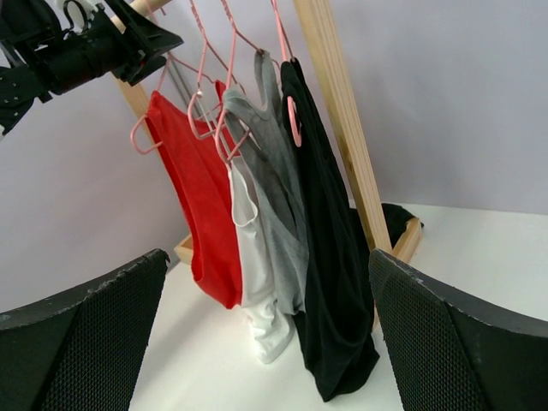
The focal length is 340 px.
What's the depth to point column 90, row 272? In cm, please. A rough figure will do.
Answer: Looks like 86 cm.
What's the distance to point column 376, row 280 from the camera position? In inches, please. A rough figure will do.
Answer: The camera is 5 in from point column 376, row 280.
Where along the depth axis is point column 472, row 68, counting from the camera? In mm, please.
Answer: It's roughly 531 mm from the lens.
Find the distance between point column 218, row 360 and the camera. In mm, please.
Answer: Roughly 609 mm from the viewpoint.
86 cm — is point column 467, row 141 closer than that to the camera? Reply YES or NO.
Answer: YES
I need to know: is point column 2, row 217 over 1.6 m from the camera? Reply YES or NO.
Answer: NO
